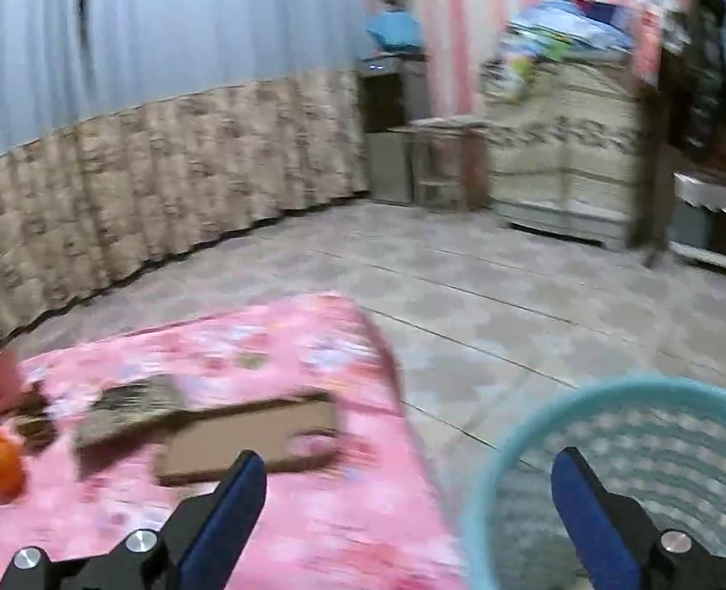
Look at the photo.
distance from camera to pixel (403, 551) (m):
0.21
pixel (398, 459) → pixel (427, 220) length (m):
2.28
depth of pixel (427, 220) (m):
2.47
